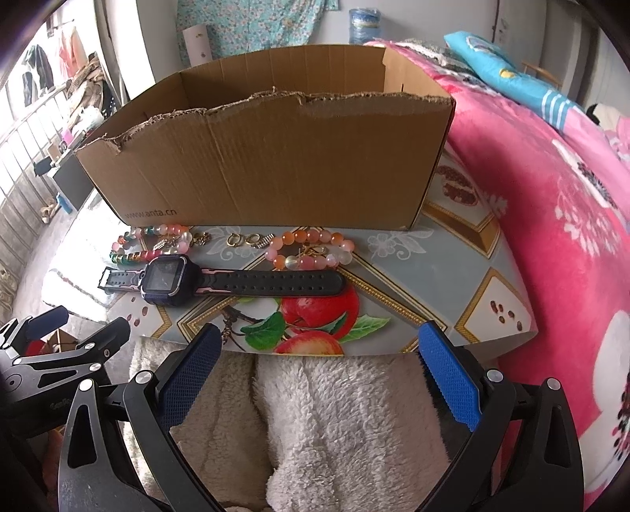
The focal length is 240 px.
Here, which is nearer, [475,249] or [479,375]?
[479,375]

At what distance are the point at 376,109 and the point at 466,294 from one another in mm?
132

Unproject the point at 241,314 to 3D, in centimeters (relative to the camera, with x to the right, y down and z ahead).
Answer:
(-5.1, 3.5, 14.5)

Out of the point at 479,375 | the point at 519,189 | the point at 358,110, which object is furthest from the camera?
the point at 519,189

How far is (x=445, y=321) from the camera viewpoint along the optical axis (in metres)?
0.138

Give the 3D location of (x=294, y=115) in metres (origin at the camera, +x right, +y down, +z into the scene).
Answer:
(-0.012, -0.064, 0.093)

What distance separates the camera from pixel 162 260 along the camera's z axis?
152 mm

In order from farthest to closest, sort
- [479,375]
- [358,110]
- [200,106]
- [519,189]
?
[200,106]
[519,189]
[358,110]
[479,375]

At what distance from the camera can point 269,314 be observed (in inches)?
5.66

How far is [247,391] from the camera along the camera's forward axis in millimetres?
130

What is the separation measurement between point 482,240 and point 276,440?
0.214m

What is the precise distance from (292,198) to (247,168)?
0.117 ft

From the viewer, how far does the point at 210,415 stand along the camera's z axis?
4.57 inches

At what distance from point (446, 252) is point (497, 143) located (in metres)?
0.195

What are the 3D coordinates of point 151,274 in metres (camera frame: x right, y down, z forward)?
(-0.127, 0.011, 0.147)

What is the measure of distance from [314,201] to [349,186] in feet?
0.085

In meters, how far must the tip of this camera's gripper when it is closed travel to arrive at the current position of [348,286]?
0.033

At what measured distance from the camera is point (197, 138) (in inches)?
3.93

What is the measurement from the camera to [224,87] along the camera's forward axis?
9.55 inches

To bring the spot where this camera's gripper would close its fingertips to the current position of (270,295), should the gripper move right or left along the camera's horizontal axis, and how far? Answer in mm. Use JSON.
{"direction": "left", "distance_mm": 34}

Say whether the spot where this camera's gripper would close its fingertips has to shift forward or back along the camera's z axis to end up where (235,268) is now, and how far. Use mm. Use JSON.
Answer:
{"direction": "forward", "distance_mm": 35}

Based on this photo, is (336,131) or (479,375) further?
(336,131)

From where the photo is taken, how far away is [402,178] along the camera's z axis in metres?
0.128

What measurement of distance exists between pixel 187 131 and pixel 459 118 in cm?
34.6

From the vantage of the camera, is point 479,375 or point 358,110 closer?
point 479,375

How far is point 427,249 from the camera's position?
0.545 feet

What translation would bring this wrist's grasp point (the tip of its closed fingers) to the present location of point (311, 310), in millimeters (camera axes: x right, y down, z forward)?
(-8, -5, 15)
